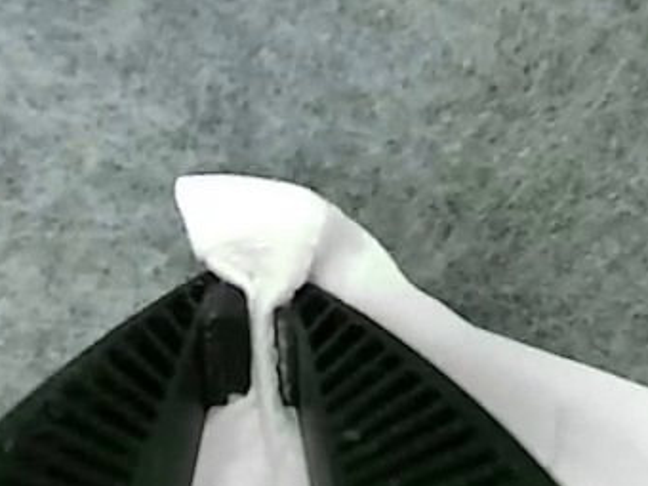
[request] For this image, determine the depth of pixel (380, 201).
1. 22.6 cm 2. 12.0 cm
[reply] 2
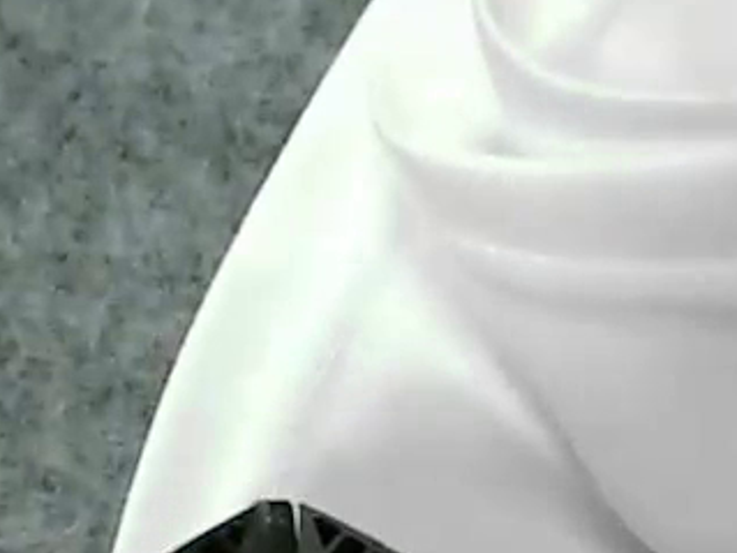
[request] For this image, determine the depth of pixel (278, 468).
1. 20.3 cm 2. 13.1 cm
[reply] 2
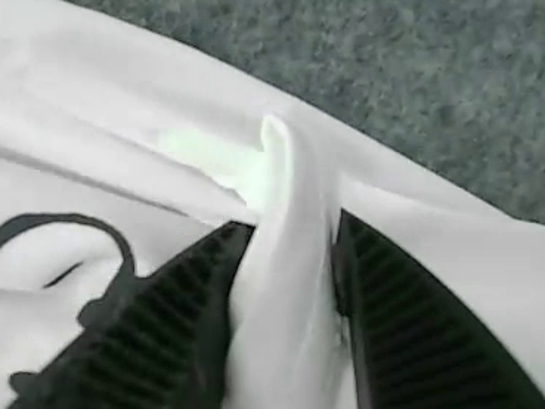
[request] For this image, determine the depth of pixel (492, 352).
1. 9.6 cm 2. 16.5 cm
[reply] 1
